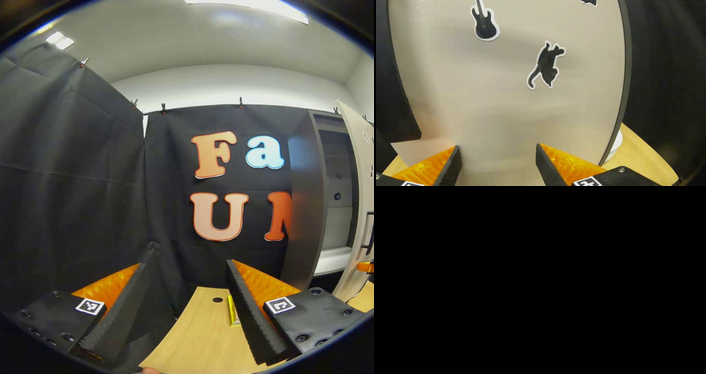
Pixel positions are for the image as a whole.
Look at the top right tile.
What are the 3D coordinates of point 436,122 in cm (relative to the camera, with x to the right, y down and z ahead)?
(-8.9, 3.3, 11.4)

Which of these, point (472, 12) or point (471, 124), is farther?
point (471, 124)

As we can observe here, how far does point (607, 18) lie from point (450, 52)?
19.0cm

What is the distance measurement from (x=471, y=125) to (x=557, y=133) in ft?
0.347

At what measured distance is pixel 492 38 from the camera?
112 mm

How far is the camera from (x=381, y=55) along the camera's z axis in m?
0.063

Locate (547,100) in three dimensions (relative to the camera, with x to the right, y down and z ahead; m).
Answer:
(0.007, 0.008, 0.162)

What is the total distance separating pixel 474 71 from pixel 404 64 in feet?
0.192

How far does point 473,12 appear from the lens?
0.097 m

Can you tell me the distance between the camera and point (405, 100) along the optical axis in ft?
0.282

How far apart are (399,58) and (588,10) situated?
0.636ft

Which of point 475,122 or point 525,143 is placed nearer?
point 475,122

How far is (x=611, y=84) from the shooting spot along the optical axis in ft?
0.709

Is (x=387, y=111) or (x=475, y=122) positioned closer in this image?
(x=387, y=111)

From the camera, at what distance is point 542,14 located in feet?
0.413

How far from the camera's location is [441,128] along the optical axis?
0.119 metres

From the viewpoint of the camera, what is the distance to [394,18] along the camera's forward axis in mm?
65
